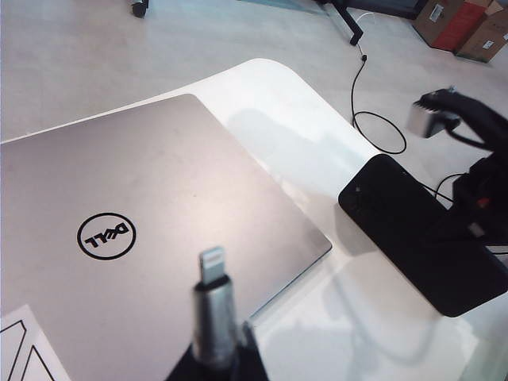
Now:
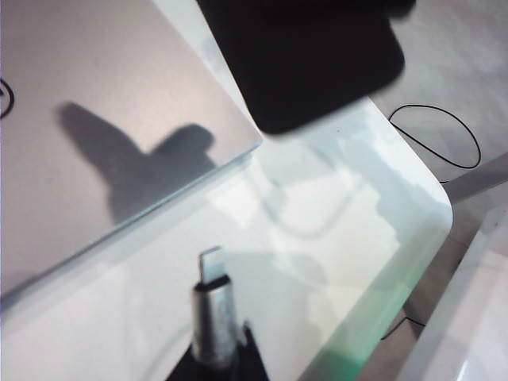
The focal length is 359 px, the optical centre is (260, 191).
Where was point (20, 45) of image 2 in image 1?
[137, 188]
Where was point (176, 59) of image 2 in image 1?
[253, 182]
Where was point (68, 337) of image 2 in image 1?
out of view
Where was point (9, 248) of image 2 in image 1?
[138, 367]
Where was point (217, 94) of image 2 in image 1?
[289, 208]
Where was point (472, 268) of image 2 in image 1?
out of view
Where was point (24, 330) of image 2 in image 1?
out of view
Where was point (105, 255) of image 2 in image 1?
hidden
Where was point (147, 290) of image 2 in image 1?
out of view
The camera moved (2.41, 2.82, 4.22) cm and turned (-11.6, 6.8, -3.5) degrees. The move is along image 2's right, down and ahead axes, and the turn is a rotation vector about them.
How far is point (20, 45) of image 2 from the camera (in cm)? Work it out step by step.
In image 1: (137, 188)
Lens distortion: small
Corrected for the turn = (137, 188) rotated by (11.6, -6.8, 3.5) degrees = (86, 103)
Parallax in x = 86 - 20 = 66 px
Pixels from centre = 86 - 260 = -174 px
Depth = (focal length * move right - pixels from centre * move ahead) / parallax = (359 * 2.41 - (-174) * 4.22) / 66 = (865.19 - (-734.28)) / 66 = 1599.47 / 66 = 24.2 cm
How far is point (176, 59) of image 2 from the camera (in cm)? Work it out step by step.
In image 1: (253, 182)
Lens distortion: small
Corrected for the turn = (253, 182) rotated by (11.6, -6.8, 3.5) degrees = (212, 106)
Parallax in y = 106 - 59 = 47 px
Pixels from centre = 106 - 191 = -85 px
Depth = (focal length * move down - pixels from centre * move ahead) / parallax = (359 * 2.82 - (-85) * 4.22) / 47 = (1012.38 - (-358.7)) / 47 = 1371.08 / 47 = 29.2 cm
